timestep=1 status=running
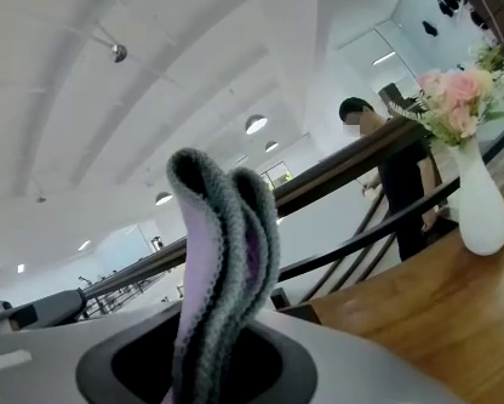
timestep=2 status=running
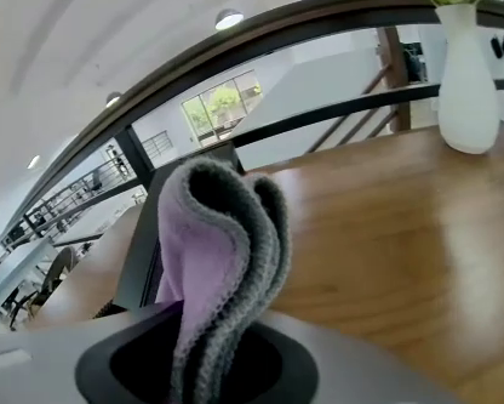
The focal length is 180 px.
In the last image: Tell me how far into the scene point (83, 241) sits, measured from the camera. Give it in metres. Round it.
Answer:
approx. 0.8m
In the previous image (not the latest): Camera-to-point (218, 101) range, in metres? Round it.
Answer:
approx. 4.6m
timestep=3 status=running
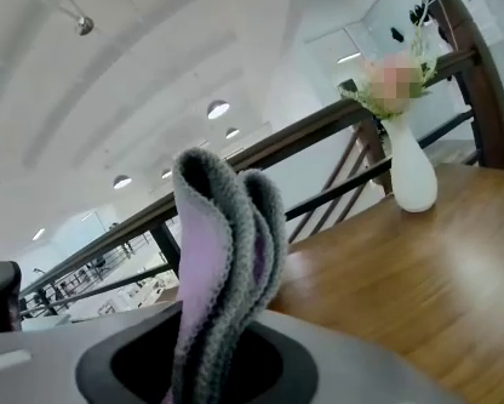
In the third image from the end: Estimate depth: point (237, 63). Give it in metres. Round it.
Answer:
approx. 3.8m
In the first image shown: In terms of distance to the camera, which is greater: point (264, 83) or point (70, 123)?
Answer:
point (264, 83)
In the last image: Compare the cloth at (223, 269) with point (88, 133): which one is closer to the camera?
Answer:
the cloth at (223, 269)
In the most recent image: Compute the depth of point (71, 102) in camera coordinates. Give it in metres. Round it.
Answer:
approx. 2.5m
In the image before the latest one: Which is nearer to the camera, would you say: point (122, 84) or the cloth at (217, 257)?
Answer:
the cloth at (217, 257)
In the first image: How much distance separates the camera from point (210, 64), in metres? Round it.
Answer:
approx. 3.6m
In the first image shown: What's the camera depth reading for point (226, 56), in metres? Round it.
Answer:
approx. 3.5m
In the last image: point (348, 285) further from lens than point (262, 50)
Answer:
no
